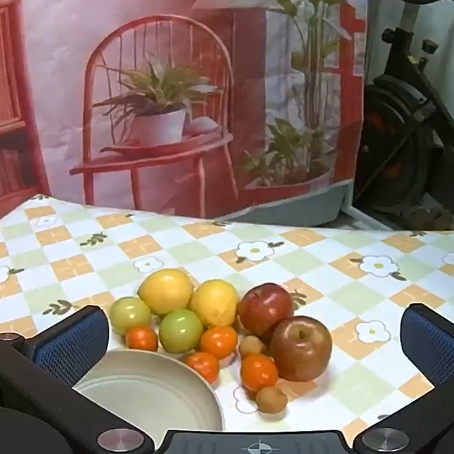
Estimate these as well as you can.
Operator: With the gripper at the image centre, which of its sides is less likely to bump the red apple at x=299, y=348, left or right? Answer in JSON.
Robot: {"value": "left"}
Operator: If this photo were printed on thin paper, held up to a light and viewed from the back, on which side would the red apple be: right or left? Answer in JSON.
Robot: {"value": "left"}
